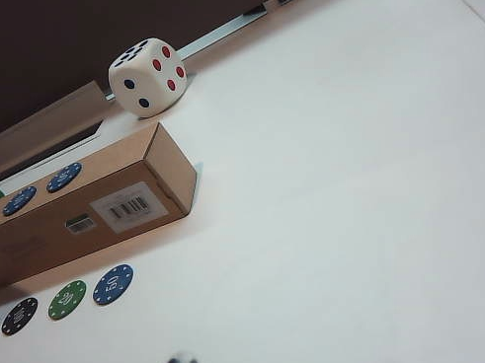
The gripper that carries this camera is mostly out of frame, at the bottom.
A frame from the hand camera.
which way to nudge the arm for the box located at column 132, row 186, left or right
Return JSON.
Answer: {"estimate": "left"}
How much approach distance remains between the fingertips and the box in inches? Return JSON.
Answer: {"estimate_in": 10.3}
